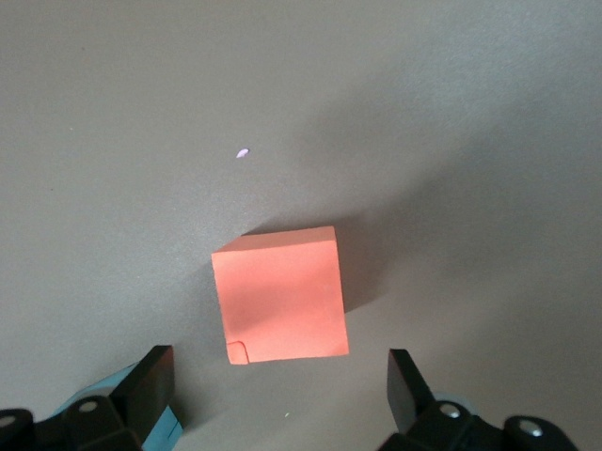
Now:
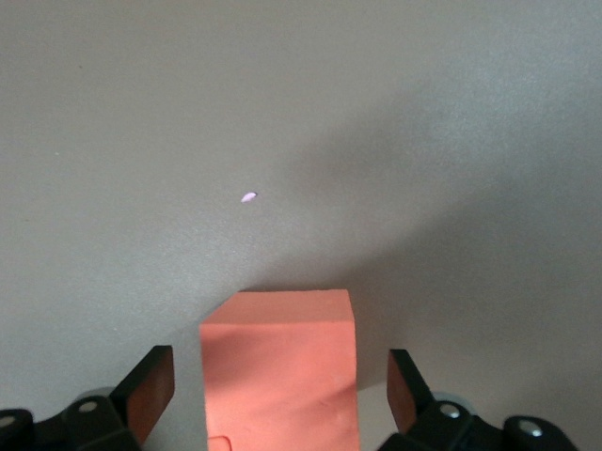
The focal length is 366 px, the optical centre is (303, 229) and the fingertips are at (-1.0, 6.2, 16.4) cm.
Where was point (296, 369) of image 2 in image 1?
[292, 282]
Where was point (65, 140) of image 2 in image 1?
[77, 116]
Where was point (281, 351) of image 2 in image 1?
[279, 269]
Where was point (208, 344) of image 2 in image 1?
[220, 269]
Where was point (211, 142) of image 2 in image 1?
[205, 107]
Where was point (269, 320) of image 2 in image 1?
[268, 246]
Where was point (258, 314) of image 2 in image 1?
[258, 245]
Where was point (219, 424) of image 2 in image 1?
[235, 333]
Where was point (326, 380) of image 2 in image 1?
[316, 288]
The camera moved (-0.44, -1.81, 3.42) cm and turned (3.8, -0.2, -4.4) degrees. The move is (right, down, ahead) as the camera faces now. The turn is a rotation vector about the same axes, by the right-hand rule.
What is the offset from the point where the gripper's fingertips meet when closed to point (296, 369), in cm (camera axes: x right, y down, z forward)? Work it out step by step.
Match in image 1: (292, 282)
Lens distortion: small
Corrected for the turn = (292, 282) rotated by (-3.8, 0.2, 4.4) degrees = (288, 306)
Disparity in y = 306 - 369 = -63 px
Pixels from centre = 306 - 229 = 77 px
Depth = (focal length * move down - pixels from centre * move ahead) / disparity = (366 * (-1.81) - 77 * 3.42) / (-63) = (-662.46 - 263.34) / (-63) = -925.8 / (-63) = 14.7 cm
Right of the camera = (x - centre x) * depth / focal length = (296 - 303) * 14.7 / 366 = -0.3 cm
Down from the camera = (y - centre y) * depth / focal length = (369 - 229) * 14.7 / 366 = 5.6 cm
Offset = (right, down, depth) - fingertips = (-0.3, 5.6, 14.7) - (-1.0, 6.2, 16.4) = (0.7, -0.6, -1.7) cm
Between the fingers? yes
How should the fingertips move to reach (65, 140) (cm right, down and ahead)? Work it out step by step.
Match in image 1: (77, 116)
Lens distortion: small
Corrected for the turn = (77, 116) rotated by (-3.8, 0.2, 4.4) degrees = (91, 126)
Disparity in x = 91 - 65 = 26 px
Pixels from centre = 91 - 303 = -212 px
Depth = (focal length * move right - pixels from centre * move ahead) / disparity = (366 * (-0.44) - (-212) * 3.42) / 26 = (-161.04 - (-725.04)) / 26 = 564 / 26 = 21.7 cm
Right of the camera ~ -14.3 cm
Down from the camera ~ -5.4 cm
Offset = (right, down, depth) - fingertips = (-14.3, -5.4, 21.7) - (-1.0, 6.2, 16.4) = (-13.3, -11.6, 5.3) cm
Between the fingers? no
